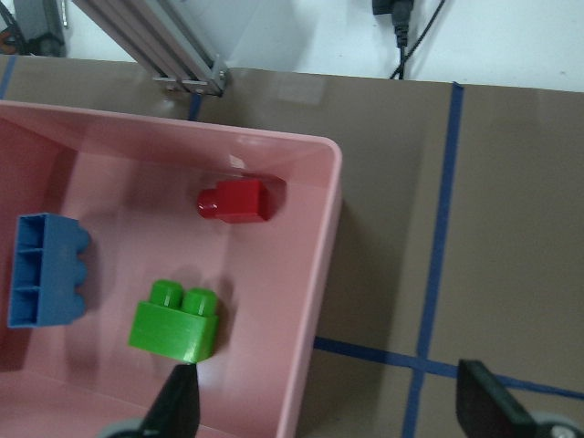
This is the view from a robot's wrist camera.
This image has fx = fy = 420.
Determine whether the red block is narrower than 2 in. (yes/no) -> yes
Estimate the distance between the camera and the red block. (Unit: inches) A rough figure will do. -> 14 in
